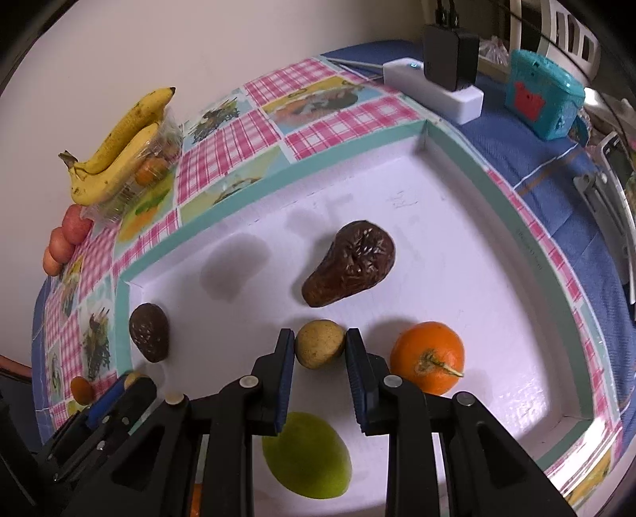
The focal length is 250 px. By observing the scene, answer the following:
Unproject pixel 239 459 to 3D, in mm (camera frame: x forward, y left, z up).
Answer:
(42, 18, -43)

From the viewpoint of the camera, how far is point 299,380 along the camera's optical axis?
0.420 feet

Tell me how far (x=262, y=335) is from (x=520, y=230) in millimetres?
167

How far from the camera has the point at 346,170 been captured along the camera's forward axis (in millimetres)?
163

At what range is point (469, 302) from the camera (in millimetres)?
118

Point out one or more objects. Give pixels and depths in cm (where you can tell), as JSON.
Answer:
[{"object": "green fruit", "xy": [308, 453], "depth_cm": 8.2}, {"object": "similar yellow-brown fruit", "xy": [319, 344], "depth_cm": 11.2}, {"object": "power strip", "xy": [433, 92], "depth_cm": 16.6}, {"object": "avocado", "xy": [352, 263], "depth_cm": 11.6}, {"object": "teal toy", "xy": [543, 94]}, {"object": "orange", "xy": [428, 357], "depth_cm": 8.8}]

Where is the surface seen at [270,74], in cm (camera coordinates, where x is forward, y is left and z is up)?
(29.5, 7.6, 32.4)

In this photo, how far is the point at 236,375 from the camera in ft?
0.453

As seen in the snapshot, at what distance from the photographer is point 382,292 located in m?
0.134

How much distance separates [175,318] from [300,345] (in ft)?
0.381

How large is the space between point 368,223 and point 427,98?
0.180m

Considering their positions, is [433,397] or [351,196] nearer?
[433,397]

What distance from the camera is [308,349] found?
0.112 m

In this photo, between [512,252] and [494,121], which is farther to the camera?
[494,121]

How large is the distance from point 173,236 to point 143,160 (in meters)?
0.167

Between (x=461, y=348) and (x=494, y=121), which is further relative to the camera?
(x=494, y=121)

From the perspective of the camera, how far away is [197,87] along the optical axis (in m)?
0.283

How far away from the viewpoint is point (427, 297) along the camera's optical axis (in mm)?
126
